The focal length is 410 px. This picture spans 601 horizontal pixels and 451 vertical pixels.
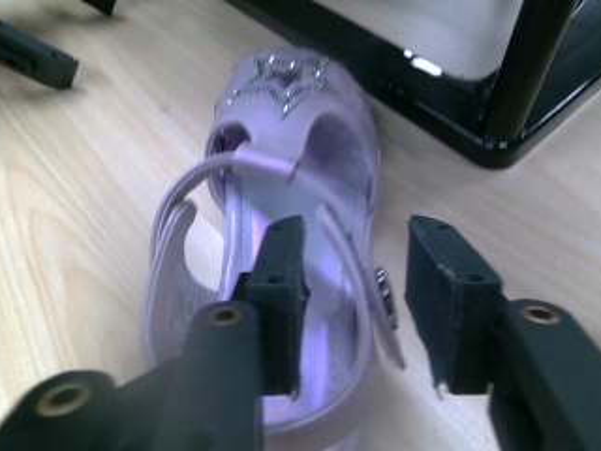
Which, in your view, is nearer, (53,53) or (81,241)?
(81,241)

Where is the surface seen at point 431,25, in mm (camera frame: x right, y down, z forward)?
(79, -121, 241)

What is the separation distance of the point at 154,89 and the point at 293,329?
0.208 metres

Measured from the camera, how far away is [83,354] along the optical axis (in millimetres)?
153

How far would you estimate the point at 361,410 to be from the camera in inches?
5.16

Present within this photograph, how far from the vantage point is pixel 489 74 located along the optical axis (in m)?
0.193

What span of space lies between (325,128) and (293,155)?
0.137 ft

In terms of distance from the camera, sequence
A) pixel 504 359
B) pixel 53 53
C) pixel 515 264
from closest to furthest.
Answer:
pixel 504 359
pixel 515 264
pixel 53 53

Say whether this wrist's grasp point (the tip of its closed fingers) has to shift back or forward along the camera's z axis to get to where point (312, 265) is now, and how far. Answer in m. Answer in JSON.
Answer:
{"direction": "forward", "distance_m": 0.036}

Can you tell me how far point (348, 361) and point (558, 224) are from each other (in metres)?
0.103

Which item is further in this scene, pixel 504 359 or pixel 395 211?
pixel 395 211

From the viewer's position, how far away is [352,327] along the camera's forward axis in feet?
0.445

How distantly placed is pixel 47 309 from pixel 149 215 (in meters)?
0.054

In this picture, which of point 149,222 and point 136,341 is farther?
point 149,222

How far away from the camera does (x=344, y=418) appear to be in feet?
0.428

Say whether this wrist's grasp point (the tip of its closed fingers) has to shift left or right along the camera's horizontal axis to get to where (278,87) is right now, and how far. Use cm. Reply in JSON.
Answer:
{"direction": "left", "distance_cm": 2.2}

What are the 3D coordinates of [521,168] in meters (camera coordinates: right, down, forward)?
(0.098, -0.026, 0.176)

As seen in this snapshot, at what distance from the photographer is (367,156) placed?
0.517 ft

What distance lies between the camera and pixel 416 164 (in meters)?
0.185

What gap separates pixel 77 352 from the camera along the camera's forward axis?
0.154m

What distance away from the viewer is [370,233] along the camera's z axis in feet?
0.543

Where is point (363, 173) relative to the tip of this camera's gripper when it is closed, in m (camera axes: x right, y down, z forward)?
(0.010, -0.027, 0.047)

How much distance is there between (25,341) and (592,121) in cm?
26.3

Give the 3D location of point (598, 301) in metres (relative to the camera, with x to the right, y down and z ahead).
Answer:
(0.107, 0.027, 0.140)

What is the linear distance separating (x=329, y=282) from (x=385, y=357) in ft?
0.106

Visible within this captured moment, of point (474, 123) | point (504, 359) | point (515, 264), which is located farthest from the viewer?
point (474, 123)

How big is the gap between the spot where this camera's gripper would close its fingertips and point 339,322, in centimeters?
3.8
